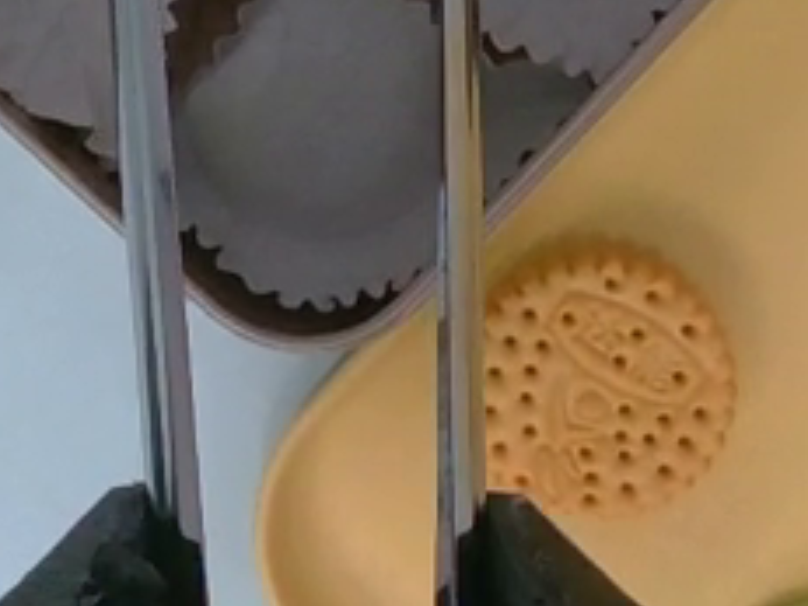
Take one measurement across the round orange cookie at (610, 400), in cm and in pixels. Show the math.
True size ≈ 4.7 cm
Endpoints: (610, 246), (610, 513)
Apparent size = 513 − 246 = 267 px
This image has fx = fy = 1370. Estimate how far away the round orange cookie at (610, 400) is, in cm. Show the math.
Depth = focal length × true size / apparent size = 1370 × 4.7 / 267 = 24.1 cm
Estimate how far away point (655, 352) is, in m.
0.236
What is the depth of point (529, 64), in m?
0.217
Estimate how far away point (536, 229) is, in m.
0.243
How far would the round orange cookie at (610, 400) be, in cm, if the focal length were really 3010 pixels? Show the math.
Depth = focal length × true size / apparent size = 3010 × 4.7 / 267 = 53.0 cm
